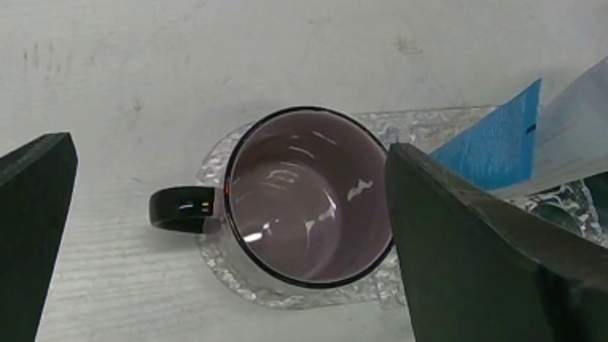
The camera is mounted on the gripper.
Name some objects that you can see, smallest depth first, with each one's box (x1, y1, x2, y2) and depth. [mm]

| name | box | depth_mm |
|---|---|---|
| blue paper packet | [431, 80, 541, 191] | 279 |
| clear plastic tray | [196, 107, 608, 309] | 330 |
| black mug | [150, 107, 392, 294] | 378 |

